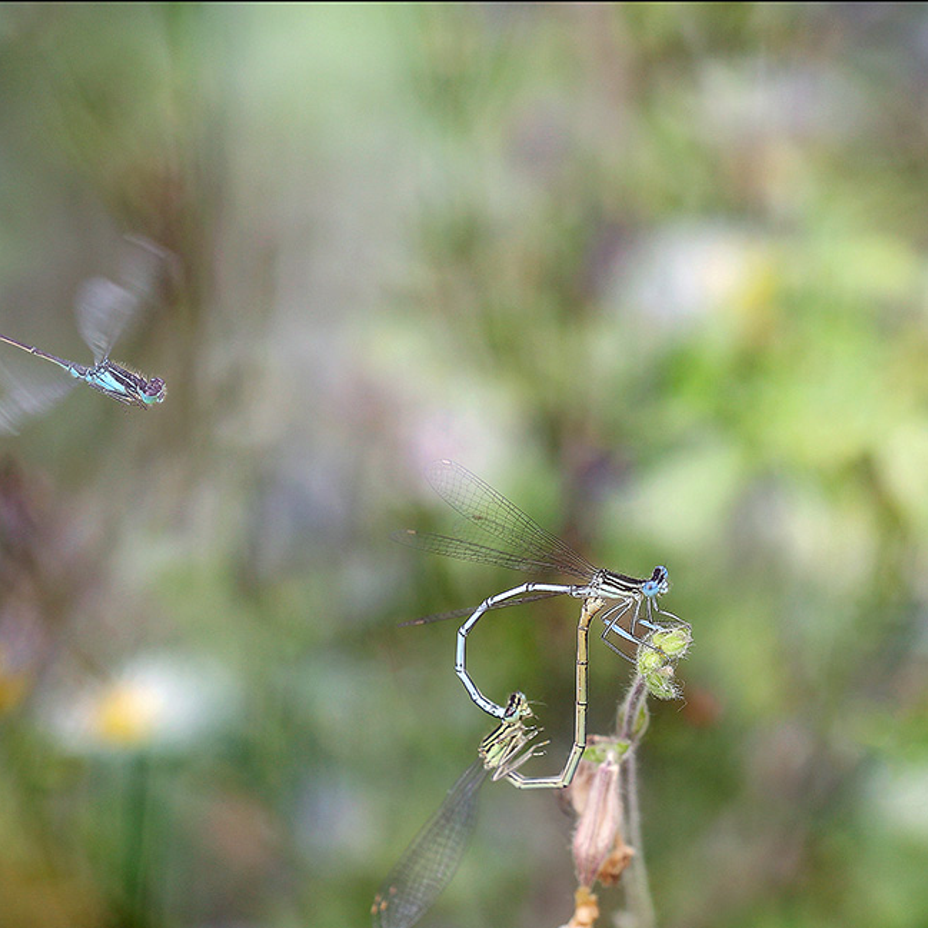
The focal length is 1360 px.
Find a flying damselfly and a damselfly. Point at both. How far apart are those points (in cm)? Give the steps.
Flying damselfly: pixel (96, 331), depth: about 13.9 cm
Damselfly: pixel (535, 556), depth: about 13.2 cm
Difference in the image plane: about 5.0 cm
Depth difference = 13.9 - 13.2 = 0.7 cm
Total distance = sqrt(difference in the image plane^2 + depth difference^2) = sqrt(5.0^2 + 0.7^2) = 5.0 cm
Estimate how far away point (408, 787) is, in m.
0.21
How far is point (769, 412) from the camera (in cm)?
20.4
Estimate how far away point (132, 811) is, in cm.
20.8
